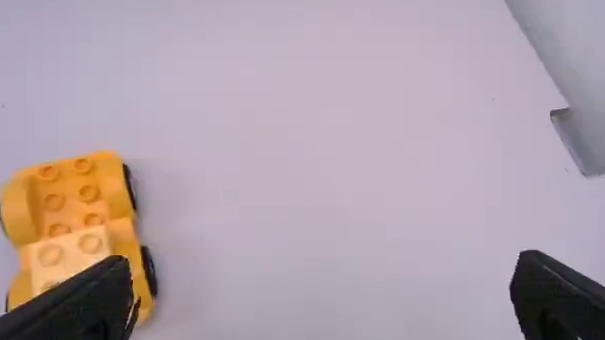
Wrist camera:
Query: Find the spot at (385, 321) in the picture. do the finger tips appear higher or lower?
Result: higher
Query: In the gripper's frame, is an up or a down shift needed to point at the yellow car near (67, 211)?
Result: down
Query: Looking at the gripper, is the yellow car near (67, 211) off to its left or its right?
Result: left
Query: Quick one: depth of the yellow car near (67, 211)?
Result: 204 mm
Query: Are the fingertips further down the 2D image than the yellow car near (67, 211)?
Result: yes
